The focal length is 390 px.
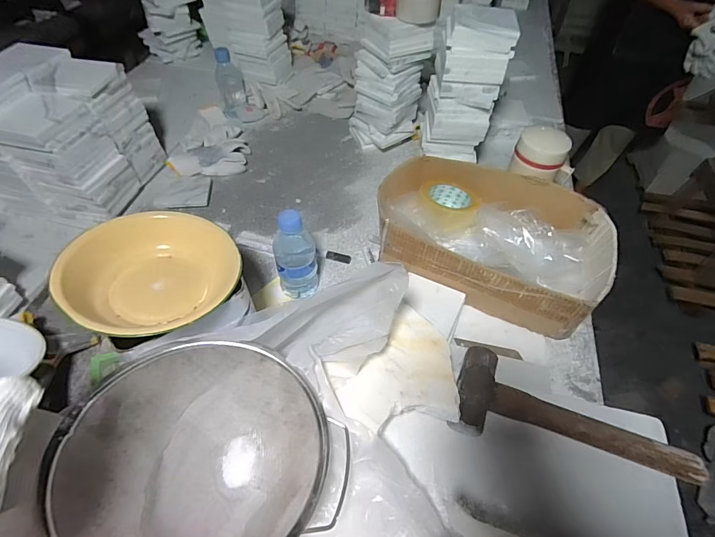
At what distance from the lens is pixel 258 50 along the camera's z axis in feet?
3.100

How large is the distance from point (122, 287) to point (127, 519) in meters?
0.245

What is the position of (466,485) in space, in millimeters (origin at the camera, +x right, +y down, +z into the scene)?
(125, 247, 447)

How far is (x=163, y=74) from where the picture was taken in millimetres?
1043

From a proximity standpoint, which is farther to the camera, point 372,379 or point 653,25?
point 653,25

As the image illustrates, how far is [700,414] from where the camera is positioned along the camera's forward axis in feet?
4.158

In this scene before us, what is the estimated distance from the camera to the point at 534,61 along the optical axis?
1130 mm

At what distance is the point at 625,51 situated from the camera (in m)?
1.335

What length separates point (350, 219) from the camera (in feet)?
2.505

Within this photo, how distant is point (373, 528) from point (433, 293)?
0.318m

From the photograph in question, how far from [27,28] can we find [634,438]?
1.987m

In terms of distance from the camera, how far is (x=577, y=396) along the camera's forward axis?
0.551 metres

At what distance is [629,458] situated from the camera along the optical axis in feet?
1.457

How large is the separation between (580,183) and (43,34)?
2.276 m

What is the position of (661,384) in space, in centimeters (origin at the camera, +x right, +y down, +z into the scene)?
(108.8, 41.3, 135.8)

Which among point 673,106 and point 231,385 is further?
point 673,106

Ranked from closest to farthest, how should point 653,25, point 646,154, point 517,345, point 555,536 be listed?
point 555,536 → point 517,345 → point 653,25 → point 646,154

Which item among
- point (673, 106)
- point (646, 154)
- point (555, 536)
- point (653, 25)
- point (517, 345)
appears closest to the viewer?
point (555, 536)

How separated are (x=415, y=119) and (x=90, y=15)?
1.415 meters

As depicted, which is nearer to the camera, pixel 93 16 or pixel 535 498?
pixel 535 498

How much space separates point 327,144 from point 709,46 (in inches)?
46.87

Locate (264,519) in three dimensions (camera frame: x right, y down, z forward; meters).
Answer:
(-0.092, 0.251, 0.402)

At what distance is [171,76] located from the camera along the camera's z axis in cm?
103.0
